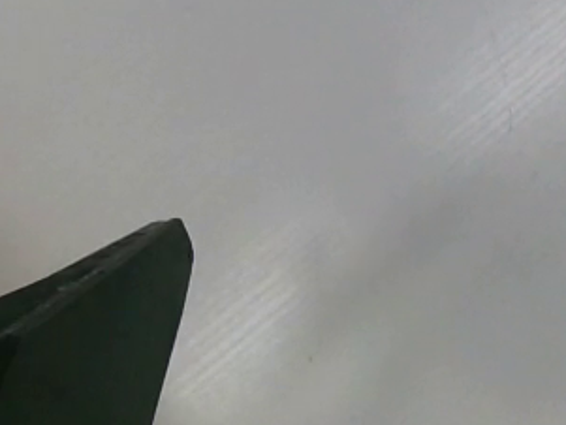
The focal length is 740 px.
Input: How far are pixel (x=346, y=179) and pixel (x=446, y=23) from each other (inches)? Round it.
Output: 4 in
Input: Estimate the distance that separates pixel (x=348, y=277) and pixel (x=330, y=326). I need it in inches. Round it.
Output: 1 in
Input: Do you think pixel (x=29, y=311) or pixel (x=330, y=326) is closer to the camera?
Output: pixel (x=29, y=311)
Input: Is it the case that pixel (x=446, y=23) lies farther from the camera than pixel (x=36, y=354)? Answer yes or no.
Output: yes
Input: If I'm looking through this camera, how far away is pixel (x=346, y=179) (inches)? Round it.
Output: 14 in
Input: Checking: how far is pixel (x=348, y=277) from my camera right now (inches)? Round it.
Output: 14 in
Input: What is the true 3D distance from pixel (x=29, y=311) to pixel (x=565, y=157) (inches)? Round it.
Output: 12 in
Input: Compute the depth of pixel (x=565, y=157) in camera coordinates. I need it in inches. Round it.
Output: 14 in
